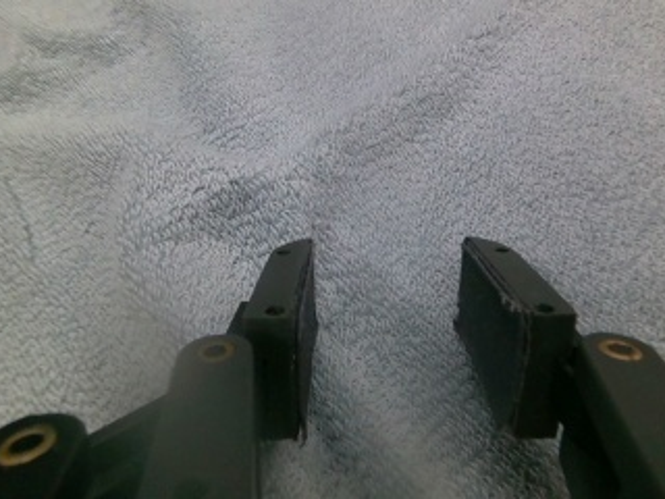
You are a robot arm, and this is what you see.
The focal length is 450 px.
Is pixel (285,254) more remote from the camera than pixel (73,134)? Yes or no?

No

Pixel (605,273) closer than pixel (468,184)? Yes or no?

Yes

What's the as-the-crow-flies distance from pixel (468,184) to pixel (597,342)? No need to be exact.

About 4 inches.

